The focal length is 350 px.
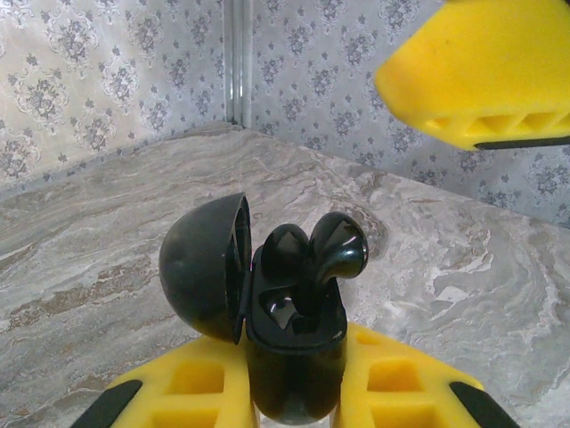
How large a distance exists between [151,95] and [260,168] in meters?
0.230

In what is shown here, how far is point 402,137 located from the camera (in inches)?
23.96

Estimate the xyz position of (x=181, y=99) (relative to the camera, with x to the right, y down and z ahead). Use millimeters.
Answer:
(-188, -212, 643)

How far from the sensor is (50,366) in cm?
25.3

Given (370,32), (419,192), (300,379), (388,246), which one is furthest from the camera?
(370,32)

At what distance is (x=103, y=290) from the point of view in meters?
0.317

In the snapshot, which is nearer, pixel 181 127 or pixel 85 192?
pixel 85 192

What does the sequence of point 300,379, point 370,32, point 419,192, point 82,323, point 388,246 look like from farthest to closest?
point 370,32
point 419,192
point 388,246
point 82,323
point 300,379

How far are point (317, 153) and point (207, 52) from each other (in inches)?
11.49

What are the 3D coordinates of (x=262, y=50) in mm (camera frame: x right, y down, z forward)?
(-41, -322, 686)

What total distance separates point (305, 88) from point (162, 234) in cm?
42.3

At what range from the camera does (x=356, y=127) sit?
648 mm

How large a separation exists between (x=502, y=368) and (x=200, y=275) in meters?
0.312

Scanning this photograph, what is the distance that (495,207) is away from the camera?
507 millimetres

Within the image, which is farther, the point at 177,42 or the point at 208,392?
the point at 177,42

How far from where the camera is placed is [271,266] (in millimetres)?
84

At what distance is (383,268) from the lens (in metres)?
0.375

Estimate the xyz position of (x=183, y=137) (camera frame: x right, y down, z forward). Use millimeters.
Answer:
(-177, -136, 622)

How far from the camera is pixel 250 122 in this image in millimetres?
780

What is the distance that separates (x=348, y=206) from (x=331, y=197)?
0.028 meters

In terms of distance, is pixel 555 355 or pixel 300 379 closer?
pixel 300 379

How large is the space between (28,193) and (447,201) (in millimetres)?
566

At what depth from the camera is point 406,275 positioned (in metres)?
0.369
